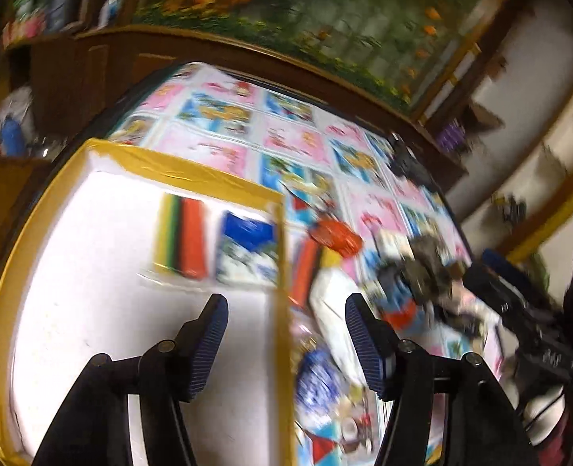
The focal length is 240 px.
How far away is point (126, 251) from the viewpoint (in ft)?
0.59

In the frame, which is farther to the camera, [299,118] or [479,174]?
[479,174]

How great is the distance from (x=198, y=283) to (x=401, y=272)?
21.5 cm

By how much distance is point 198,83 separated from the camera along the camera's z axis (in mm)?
404

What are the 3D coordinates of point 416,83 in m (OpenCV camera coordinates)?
(0.793, -0.916, 1.134)

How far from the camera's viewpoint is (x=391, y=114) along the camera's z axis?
4.009 ft

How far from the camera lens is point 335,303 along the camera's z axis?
0.668 ft

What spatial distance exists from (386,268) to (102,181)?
336 millimetres

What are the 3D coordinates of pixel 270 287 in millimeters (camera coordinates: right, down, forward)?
(-13, 46, 203)

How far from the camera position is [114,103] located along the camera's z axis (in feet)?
0.97

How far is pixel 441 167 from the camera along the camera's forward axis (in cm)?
135.2

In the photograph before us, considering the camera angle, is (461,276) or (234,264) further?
(461,276)

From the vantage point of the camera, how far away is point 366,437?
0.17m

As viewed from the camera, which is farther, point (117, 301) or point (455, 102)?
point (455, 102)

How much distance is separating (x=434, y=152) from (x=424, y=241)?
4.258ft

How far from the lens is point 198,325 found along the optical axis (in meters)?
0.09

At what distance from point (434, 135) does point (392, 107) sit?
391 mm

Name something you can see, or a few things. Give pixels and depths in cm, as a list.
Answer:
- yellow-edged box [139,160]: 20.7 cm
